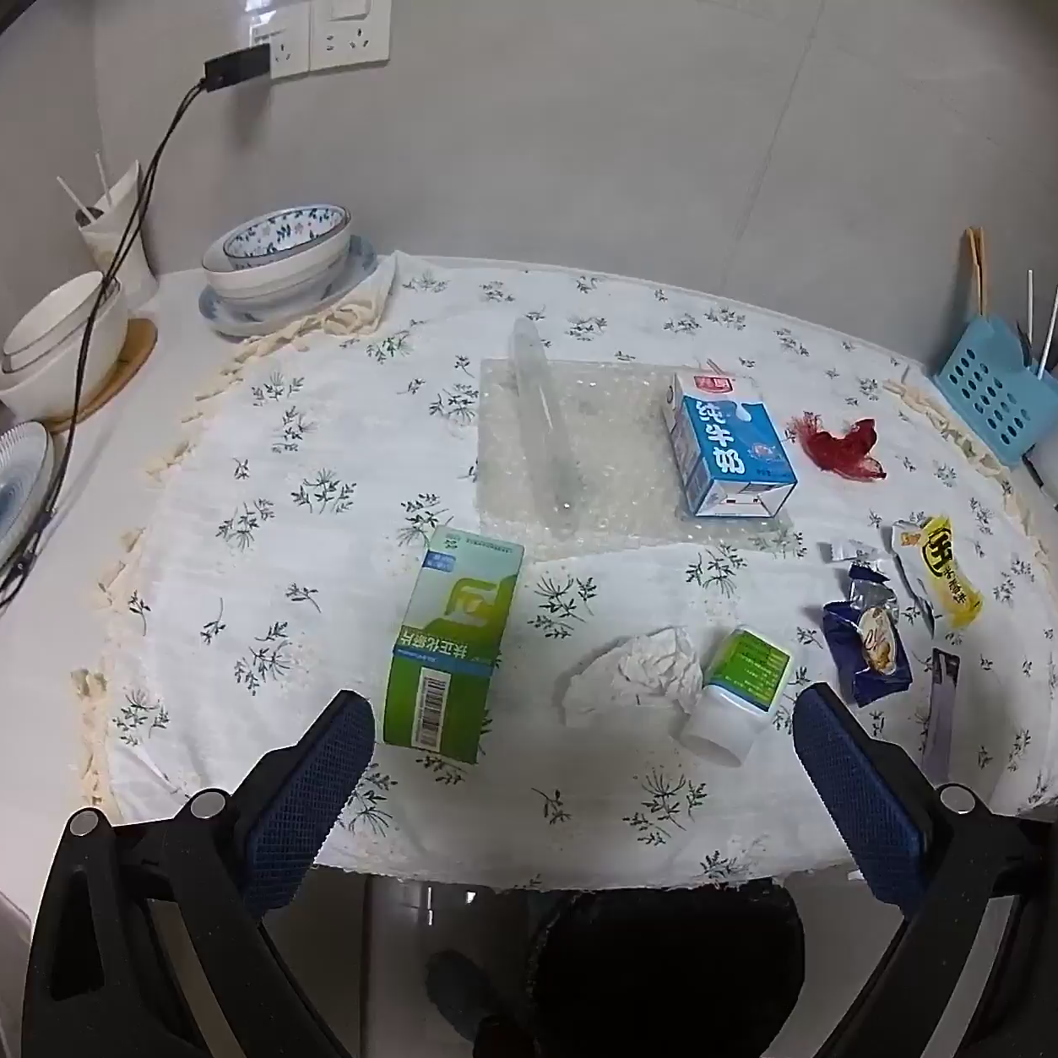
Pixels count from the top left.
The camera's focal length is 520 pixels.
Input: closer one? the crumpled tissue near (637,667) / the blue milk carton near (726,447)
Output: the crumpled tissue
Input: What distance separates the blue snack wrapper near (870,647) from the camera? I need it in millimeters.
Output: 284 mm
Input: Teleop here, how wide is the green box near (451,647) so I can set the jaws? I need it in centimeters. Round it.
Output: 5 cm
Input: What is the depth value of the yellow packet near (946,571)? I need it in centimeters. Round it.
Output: 36 cm
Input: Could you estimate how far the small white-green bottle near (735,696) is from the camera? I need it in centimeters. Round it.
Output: 25 cm
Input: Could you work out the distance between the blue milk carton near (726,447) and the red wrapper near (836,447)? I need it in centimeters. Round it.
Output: 15 cm
